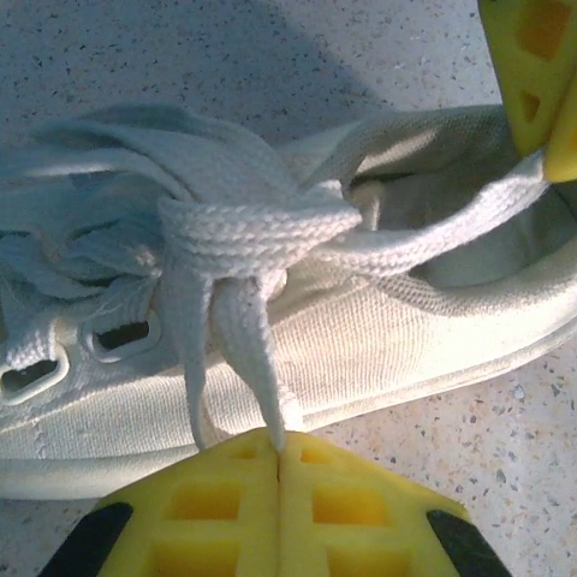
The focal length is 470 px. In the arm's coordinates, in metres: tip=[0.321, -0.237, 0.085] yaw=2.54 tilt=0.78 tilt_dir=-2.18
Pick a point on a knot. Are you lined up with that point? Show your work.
Knot: pixel (250, 230)
Where the gripper would land if lowered vertically: (278, 450)
Gap right in the picture ≈ -0.004 m
Gap up in the picture ≈ 0.034 m
Picture right, in the arm's axes = (cos(yaw), sin(yaw)) = (cos(2.54), sin(2.54)) = (-0.824, 0.566)
Picture up, in the arm's axes = (-sin(yaw), cos(yaw)) = (-0.566, -0.824)
Move = gap right · picture right + gap up · picture up = -0.004 · (-0.824, 0.566) + 0.034 · (-0.566, -0.824) = (-0.016, -0.030) m
Target = tip + move = (0.321, -0.237) + (-0.016, -0.030) = (0.305, -0.267) m
Distance to move = √((-0.016)² + (-0.030)²) = 0.034 m
Lined up (within 0.02 m)? 0.034 ≥ 0.02, so no
